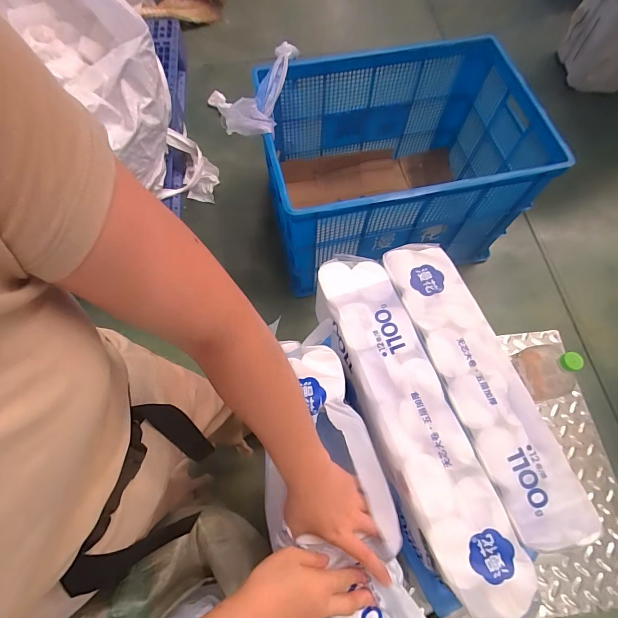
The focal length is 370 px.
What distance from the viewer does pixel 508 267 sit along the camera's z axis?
4.563 ft

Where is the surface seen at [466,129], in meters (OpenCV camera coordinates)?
(0.623, -0.707, 1.446)

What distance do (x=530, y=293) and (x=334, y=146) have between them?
0.939 m

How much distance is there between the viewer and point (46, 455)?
183 millimetres

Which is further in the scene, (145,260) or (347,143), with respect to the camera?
(347,143)

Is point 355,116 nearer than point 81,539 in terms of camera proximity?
No

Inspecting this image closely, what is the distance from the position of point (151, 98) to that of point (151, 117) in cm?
5.7

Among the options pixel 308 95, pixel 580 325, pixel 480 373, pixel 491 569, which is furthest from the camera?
pixel 580 325

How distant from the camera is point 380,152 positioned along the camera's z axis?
1535 millimetres

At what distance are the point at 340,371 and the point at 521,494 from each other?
0.271 metres

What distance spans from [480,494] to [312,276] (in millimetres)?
886

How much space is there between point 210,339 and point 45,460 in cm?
11.7

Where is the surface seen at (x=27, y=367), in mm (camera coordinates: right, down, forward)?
(-137, 29, 178)

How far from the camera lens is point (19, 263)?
0.550ft

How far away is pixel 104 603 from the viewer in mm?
478

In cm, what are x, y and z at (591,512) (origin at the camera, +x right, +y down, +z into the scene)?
(34.9, 25.1, 45.2)

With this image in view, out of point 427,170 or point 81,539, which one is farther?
point 427,170

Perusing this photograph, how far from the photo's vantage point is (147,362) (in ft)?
1.407

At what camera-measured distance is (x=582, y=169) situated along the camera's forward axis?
5.808 ft

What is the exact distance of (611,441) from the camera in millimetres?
1171

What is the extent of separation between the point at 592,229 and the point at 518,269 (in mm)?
486

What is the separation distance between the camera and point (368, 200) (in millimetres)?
937

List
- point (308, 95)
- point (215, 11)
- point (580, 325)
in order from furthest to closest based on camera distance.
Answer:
point (215, 11)
point (580, 325)
point (308, 95)
